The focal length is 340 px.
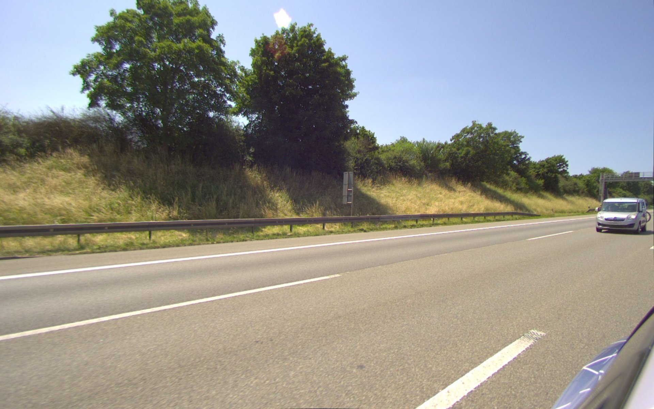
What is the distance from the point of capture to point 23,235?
928cm

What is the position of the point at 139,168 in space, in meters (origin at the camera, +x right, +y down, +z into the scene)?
(-9.84, -1.67, 18.11)

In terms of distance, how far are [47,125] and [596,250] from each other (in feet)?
79.7

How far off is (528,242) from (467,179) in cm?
3712

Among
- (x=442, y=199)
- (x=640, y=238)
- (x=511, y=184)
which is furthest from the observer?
(x=511, y=184)

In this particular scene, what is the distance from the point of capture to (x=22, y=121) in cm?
1665

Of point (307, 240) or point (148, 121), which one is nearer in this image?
point (307, 240)

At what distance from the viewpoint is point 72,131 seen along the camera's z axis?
18.3m

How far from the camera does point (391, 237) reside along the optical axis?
48.9 feet

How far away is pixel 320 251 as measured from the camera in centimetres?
1014

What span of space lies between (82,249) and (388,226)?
47.0ft

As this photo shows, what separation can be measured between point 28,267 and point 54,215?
571 cm

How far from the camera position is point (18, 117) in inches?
653

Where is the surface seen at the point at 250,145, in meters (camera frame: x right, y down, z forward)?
(-5.46, -4.04, 25.55)

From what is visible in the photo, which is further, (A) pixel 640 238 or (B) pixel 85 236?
(A) pixel 640 238

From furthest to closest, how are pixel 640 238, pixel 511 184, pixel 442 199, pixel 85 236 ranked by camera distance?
pixel 511 184, pixel 442 199, pixel 640 238, pixel 85 236

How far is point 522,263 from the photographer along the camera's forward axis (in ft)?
27.2

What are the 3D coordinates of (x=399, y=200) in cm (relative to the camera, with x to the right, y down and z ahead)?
(668, -2, 2958)

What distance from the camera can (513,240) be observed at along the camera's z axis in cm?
1336

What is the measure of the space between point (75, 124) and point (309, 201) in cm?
1381

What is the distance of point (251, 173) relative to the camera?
2322 centimetres

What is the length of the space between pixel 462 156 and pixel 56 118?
43729 mm

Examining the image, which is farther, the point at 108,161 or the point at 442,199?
the point at 442,199
